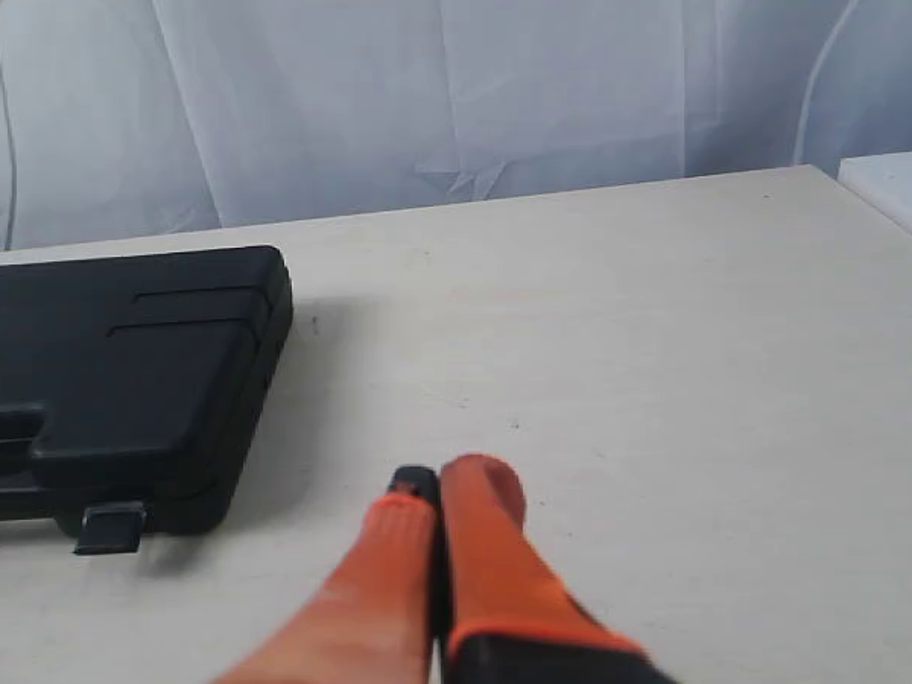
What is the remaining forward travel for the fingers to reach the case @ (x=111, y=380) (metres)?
0.252

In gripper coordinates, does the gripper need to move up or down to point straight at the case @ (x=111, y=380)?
down

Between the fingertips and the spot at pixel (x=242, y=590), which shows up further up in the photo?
the fingertips

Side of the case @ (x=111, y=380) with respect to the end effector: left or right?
left

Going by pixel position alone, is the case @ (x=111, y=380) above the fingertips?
yes

